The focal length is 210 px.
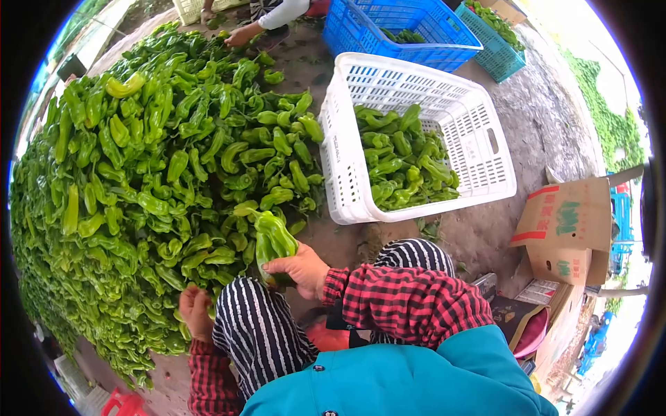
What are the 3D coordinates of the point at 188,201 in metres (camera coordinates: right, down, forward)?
(-0.425, -0.025, 0.523)

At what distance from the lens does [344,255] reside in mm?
718

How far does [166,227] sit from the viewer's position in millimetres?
501

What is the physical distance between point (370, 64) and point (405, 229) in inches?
23.55

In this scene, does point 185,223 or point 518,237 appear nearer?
point 185,223

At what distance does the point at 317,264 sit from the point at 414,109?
2.058 ft

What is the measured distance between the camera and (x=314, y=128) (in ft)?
2.146

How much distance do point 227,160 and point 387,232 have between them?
1.960ft

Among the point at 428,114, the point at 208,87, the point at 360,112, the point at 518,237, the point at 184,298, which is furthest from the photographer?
the point at 518,237

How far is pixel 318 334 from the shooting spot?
0.579 m

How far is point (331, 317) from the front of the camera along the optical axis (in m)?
0.316

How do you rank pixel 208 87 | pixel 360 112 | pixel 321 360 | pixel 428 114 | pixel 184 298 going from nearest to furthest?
pixel 321 360 → pixel 184 298 → pixel 208 87 → pixel 360 112 → pixel 428 114

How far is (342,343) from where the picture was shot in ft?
1.671

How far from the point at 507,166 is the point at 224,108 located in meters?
0.936

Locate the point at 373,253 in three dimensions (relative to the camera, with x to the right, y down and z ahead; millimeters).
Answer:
(130, 142, 674)

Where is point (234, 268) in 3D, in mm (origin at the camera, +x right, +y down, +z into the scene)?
(-327, 193, 634)

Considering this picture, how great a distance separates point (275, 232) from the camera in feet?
1.017

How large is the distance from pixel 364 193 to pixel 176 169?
51.1 centimetres

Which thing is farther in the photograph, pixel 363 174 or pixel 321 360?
pixel 363 174

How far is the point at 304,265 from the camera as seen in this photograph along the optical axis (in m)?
0.296

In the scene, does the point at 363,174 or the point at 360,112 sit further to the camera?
the point at 360,112

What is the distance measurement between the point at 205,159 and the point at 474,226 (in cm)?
109.9

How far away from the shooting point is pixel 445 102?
0.668 metres
